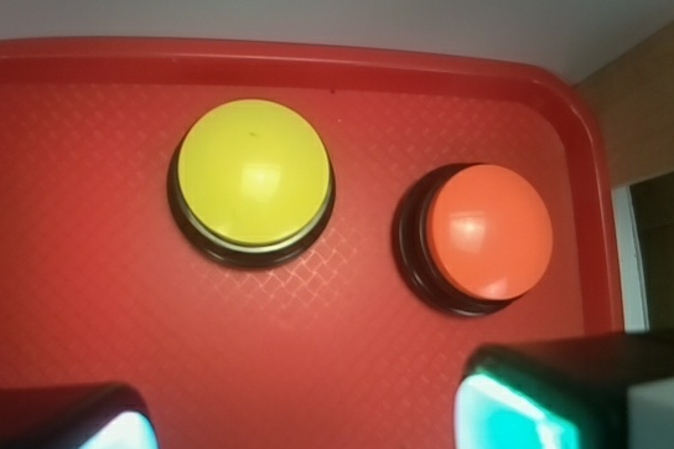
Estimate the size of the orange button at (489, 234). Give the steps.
Real size: about 6.8 cm
Edge pixels: (489, 165), (489, 299)
Size in pixels = 299 - 165 = 134 px
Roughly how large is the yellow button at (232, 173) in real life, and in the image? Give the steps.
Real size: about 7.0 cm
Edge pixels: (177, 173), (330, 173)
Size in pixels = 330 - 177 = 153 px
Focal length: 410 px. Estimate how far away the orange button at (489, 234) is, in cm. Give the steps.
Depth = focal length * real size / size in pixels = 410 * 6.8 / 134 = 20.8 cm
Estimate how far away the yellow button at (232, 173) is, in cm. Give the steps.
Depth = focal length * real size / size in pixels = 410 * 7.0 / 153 = 18.8 cm
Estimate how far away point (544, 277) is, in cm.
24.5
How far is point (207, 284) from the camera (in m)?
0.211
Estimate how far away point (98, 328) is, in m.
0.200
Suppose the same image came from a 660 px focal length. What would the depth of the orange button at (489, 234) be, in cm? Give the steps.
Depth = focal length * real size / size in pixels = 660 * 6.8 / 134 = 33.5 cm
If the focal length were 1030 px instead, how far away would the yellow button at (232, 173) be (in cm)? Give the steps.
Depth = focal length * real size / size in pixels = 1030 * 7.0 / 153 = 47.1 cm
